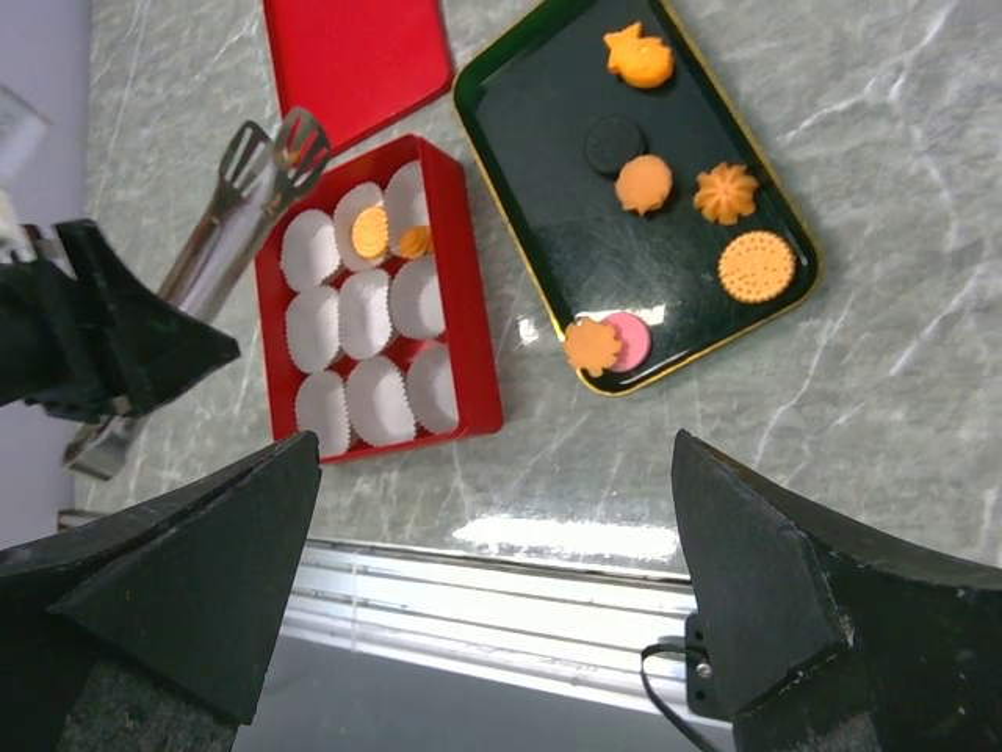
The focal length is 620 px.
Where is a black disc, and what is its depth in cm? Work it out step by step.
Position in the image: (614, 141)
Edges: (590, 164), (635, 125)
Apparent size = √((635 - 590)² + (164 - 125)²) = 60 px
Real size ≈ 4.3 cm
Distance from the camera = focal length × real size / apparent size = 620 × 4.3 / 60 = 44.4 cm
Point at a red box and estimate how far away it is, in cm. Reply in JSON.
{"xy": [467, 332], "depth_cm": 48.7}
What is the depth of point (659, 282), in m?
0.454
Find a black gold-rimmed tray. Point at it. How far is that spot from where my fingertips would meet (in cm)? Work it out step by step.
Where the fingertips would meet: pixel (490, 448), depth ≈ 14.9 cm
Black gold-rimmed tray: pixel (534, 93), depth ≈ 51.2 cm
Forward = object depth - fingertip depth = 51.2 - 14.9 = 36.3 cm
Right of the fingertips ≈ 2.4 cm
Down from the fingertips ≈ -25.2 cm
Total distance = √(forward² + right² + down²) = √(36.3² + 2.4² + (-25.2)²) = 44.3 cm
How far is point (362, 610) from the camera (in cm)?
56.5
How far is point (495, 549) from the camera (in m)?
0.507
